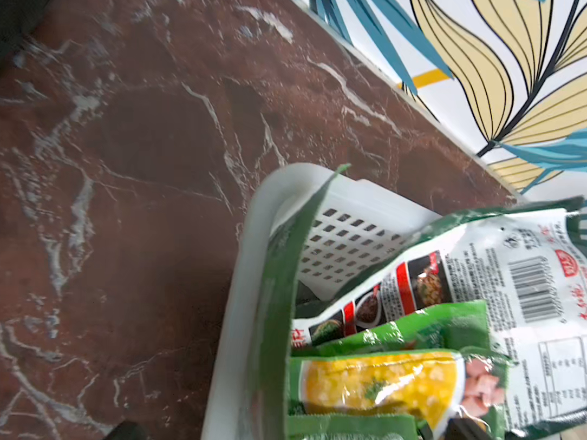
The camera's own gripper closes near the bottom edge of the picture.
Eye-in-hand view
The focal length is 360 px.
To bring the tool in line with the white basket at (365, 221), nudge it right.
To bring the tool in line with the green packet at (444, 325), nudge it right.
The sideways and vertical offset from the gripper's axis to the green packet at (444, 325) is 6.8 cm to the right and 2.3 cm down.
